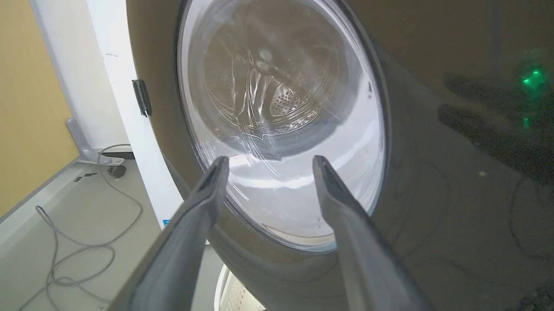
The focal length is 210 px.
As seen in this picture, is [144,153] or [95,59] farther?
[95,59]

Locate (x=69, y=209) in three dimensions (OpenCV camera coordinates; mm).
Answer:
(-783, 226, 769)

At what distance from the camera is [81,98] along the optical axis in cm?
86.9

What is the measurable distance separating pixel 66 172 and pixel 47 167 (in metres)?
0.112

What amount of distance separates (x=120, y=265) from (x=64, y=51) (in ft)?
2.704

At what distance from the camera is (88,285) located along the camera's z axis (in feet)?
1.765

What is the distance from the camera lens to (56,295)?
509 millimetres

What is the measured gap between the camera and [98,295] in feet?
1.697

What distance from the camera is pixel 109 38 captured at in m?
0.333

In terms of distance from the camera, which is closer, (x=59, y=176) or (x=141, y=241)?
(x=141, y=241)

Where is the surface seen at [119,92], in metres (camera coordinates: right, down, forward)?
(-0.285, -0.106, 0.379)

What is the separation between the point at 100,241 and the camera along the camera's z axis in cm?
65.6

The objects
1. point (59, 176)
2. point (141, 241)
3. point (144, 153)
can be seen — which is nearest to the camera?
point (144, 153)

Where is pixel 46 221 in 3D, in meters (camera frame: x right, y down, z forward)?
(-0.823, 0.258, 0.717)

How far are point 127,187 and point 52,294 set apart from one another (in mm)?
432

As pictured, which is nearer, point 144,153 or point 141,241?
point 144,153

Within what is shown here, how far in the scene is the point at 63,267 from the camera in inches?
22.67

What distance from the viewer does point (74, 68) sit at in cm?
80.3

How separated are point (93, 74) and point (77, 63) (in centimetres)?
6.7

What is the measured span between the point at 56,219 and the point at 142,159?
619 millimetres

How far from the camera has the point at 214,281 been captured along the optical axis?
0.556 metres

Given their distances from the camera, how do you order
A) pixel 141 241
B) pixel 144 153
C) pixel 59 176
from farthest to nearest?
1. pixel 59 176
2. pixel 141 241
3. pixel 144 153

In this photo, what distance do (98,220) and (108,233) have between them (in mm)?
90
